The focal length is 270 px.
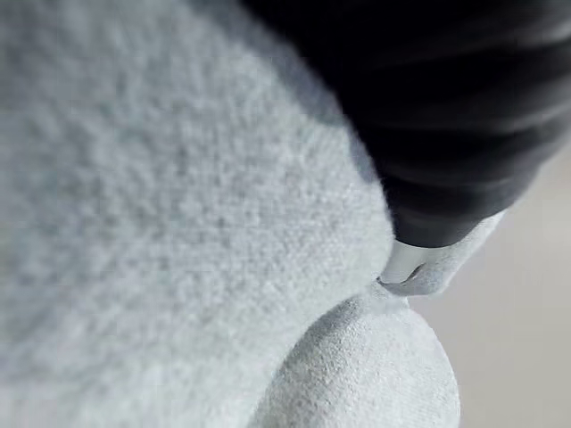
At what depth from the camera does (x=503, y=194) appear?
2.81 inches

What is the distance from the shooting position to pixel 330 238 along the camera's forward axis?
7.1cm

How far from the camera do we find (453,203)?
73 millimetres

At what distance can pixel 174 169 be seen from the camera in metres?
0.049

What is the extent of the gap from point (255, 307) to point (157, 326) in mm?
22

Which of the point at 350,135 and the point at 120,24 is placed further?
the point at 350,135

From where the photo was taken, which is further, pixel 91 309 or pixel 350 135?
pixel 350 135

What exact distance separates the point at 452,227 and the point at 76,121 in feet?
0.312

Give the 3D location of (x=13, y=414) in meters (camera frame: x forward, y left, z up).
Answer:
(0.043, 0.046, -0.032)

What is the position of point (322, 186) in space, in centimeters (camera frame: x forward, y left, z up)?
(6.3, -0.7, 0.8)

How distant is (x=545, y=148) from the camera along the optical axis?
6.0 centimetres

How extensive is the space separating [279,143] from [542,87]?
5.3 centimetres

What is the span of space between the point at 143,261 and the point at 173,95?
2.9 centimetres

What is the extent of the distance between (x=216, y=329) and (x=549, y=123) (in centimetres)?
8.6

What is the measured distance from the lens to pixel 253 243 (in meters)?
0.065

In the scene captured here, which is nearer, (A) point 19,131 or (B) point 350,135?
(A) point 19,131

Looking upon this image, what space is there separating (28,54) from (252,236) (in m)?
0.050

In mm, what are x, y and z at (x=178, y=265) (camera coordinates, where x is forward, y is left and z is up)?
(50, 21, -8)

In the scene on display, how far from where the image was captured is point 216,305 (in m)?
0.057

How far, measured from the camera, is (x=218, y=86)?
4.8 cm

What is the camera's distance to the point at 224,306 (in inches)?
2.29
